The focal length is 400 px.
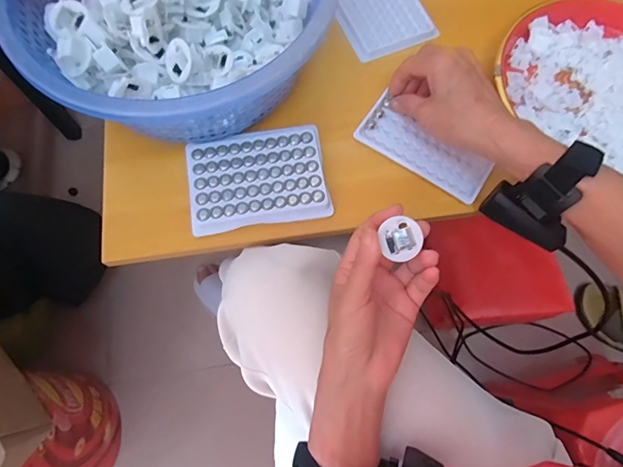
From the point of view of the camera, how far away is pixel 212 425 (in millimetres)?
880

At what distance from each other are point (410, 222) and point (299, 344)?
0.430 ft

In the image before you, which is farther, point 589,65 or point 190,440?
point 190,440

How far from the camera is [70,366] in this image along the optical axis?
0.742 meters

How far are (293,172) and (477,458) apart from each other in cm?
28.7

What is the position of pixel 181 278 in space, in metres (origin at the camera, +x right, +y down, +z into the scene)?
(-0.297, 0.103, 0.917)

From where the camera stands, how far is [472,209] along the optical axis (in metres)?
0.370

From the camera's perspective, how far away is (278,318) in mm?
326

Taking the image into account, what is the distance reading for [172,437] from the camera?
0.829 metres

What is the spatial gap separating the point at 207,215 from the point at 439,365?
25.4 cm

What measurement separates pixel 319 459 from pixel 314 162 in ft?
0.798

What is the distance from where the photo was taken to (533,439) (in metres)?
0.366

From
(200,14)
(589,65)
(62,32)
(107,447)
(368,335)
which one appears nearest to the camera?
(368,335)

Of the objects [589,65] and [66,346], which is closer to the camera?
[589,65]

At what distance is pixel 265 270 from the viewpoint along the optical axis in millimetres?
339

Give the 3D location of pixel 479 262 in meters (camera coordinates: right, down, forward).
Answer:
(0.332, 0.058, 0.797)

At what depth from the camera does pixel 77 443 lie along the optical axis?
2.039ft

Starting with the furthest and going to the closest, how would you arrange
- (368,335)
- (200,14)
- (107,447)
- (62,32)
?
1. (107,447)
2. (200,14)
3. (62,32)
4. (368,335)

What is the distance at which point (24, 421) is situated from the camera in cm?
41.5

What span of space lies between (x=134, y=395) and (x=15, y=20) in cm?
70.6

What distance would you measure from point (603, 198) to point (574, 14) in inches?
10.71

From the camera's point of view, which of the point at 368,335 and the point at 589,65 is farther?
the point at 589,65

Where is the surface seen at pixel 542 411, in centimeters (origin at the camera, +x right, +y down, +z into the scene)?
(32.4, 24.9, 56.4)
